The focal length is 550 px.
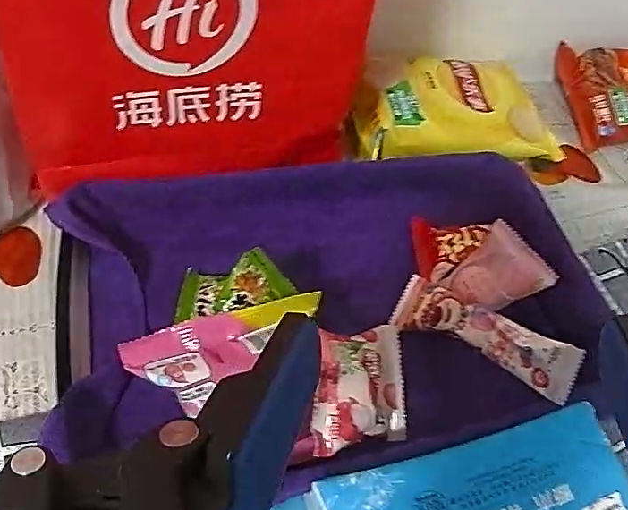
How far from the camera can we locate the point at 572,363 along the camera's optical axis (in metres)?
0.276

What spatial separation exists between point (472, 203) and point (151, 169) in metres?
0.239

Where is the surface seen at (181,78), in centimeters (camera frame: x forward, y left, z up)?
(31.6, 8.4, 10.2)

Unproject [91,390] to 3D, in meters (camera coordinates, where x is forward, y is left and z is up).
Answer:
(0.289, 0.129, -0.078)

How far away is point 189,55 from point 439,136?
0.687 ft

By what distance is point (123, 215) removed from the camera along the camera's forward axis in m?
0.365

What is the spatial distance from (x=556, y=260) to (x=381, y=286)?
0.412 ft

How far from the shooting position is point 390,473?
9.52 inches

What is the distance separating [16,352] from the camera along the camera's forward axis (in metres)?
0.317

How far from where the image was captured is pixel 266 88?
33.5 centimetres

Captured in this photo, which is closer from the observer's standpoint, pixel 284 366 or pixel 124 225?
pixel 284 366

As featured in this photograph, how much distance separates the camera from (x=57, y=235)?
377 millimetres

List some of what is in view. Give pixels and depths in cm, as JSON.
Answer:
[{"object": "purple cloth bin", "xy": [327, 205], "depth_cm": 39.9}]

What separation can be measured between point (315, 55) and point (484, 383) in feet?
0.749

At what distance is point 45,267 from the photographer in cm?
35.9

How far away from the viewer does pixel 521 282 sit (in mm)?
328

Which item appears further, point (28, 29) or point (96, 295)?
point (96, 295)

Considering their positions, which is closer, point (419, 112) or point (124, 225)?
point (124, 225)
